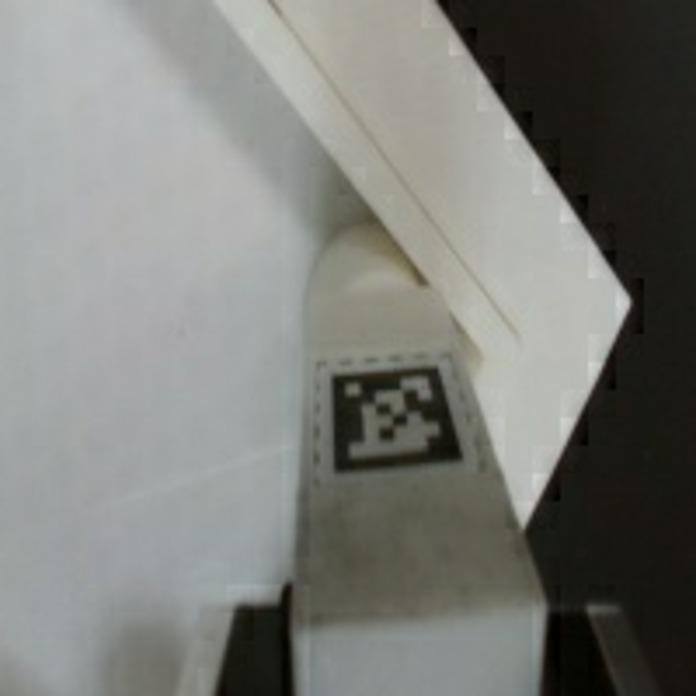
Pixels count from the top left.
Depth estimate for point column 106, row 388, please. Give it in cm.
15.2 centimetres
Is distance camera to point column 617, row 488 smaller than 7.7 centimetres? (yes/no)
no
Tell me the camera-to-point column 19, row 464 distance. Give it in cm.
15.4 centimetres
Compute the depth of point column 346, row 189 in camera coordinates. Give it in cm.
14.8 centimetres
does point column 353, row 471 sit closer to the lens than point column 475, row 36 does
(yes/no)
yes
